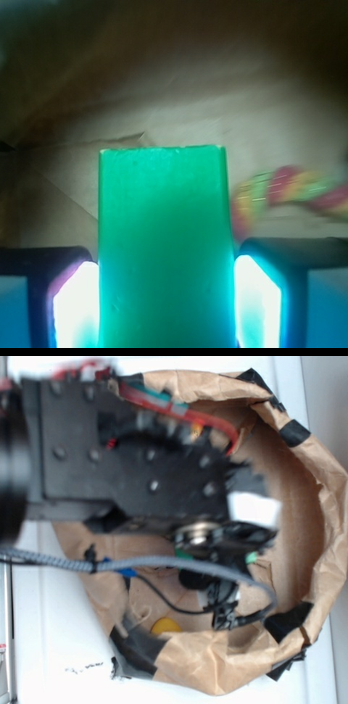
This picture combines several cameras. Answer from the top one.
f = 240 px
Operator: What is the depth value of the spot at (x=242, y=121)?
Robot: 13.7 centimetres
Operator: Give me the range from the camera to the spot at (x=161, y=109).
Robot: 13.9 centimetres
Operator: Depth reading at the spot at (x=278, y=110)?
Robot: 13.6 centimetres
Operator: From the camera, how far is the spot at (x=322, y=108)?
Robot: 13.5 centimetres
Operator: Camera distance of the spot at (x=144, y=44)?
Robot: 11.8 centimetres
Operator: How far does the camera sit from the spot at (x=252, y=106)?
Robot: 13.7 centimetres
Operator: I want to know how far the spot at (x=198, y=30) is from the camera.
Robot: 11.7 centimetres
